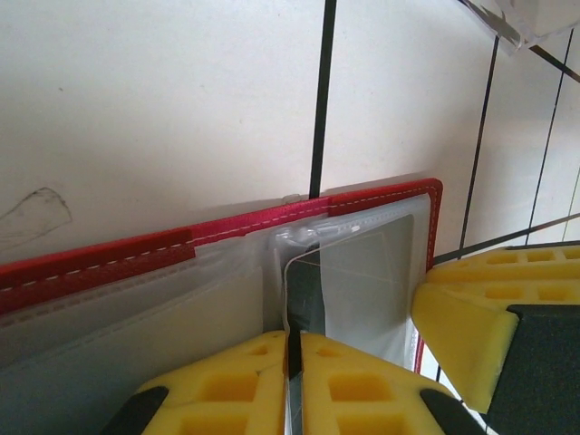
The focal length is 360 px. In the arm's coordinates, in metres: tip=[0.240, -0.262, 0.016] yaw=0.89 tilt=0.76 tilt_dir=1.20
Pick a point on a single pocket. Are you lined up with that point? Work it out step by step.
Single pocket: pixel (304, 291)
Where the gripper would land, going straight down: (281, 342)
Error right in the image: about 0.008 m
Error up in the image: about 0.013 m
Image right, in the arm's axes = (cos(yaw), sin(yaw)) = (cos(0.89), sin(0.89)) = (0.629, 0.777)
Image up, in the arm's axes = (-sin(yaw), cos(yaw)) = (-0.777, 0.629)
Move = error right * image right + error up * image up = 0.008 * (0.629, 0.777) + 0.013 * (-0.777, 0.629) = (-0.005, 0.014) m
Goal = tip + move = (0.240, -0.262) + (-0.005, 0.014) = (0.235, -0.248) m
Distance to move = sqrt((-0.005)^2 + 0.014^2) = 0.015 m
Lined up (within 0.02 m)? 0.015 < 0.02, so yes
